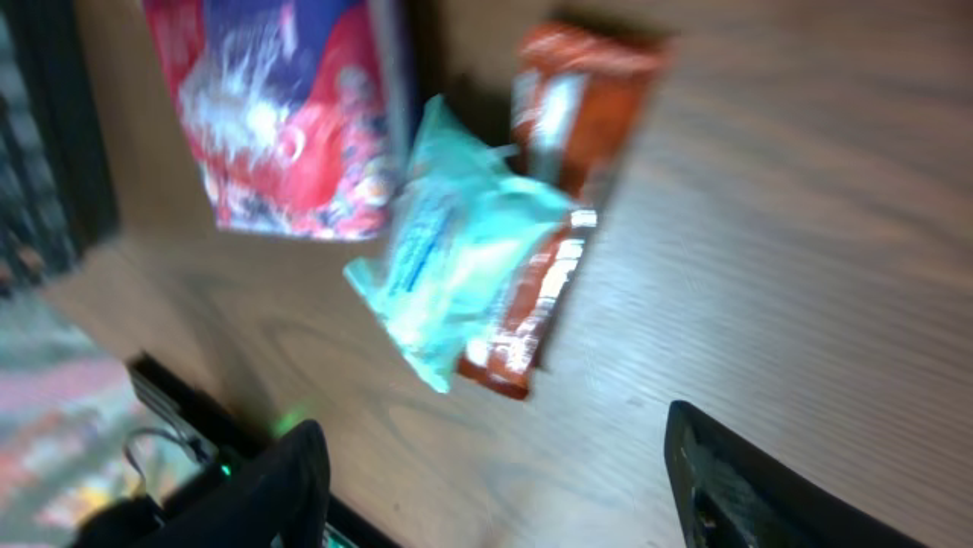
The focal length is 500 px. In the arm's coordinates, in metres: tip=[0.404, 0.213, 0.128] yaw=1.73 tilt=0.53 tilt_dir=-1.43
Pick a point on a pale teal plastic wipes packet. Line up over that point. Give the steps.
Pale teal plastic wipes packet: at (478, 213)
Where the gripper would land: (654, 239)
Gap right in the image ≈ -0.059 m
Gap up in the image ≈ 0.012 m
Image right, in the arm's axes = (cos(yaw), sin(yaw)) = (cos(1.73), sin(1.73)) = (-0.159, 0.987)
Image up, in the arm's axes = (-sin(yaw), cos(yaw)) = (-0.987, -0.159)
Move = gap right × image right + gap up × image up = -0.059 × (-0.159, 0.987) + 0.012 × (-0.987, -0.159) = (-0.002, -0.060) m
Goal = tip + move = (0.404, 0.213) + (-0.002, -0.060) = (0.402, 0.153) m
Length of the move = √((-0.002)² + (-0.060)²) = 0.060 m
Already lined up (within 0.02 m)? 0.060 ≥ 0.02, so no
